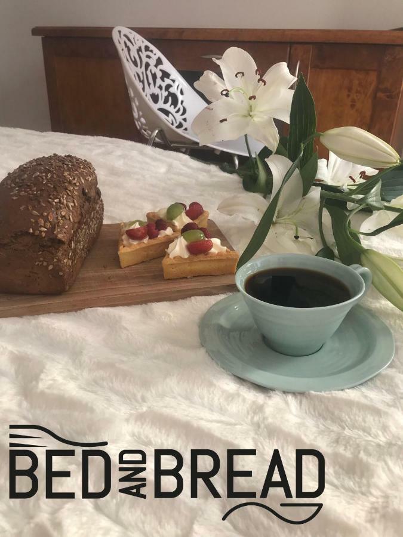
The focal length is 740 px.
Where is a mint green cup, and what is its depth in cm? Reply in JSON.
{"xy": [302, 320], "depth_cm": 55.2}
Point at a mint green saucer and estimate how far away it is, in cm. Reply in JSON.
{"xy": [296, 372], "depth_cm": 56.8}
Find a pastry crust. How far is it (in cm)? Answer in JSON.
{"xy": [200, 265], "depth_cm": 71.5}
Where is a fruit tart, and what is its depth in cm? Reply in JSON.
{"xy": [197, 255], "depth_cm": 71.4}
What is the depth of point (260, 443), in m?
0.510
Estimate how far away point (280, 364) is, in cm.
57.7
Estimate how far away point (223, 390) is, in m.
0.552
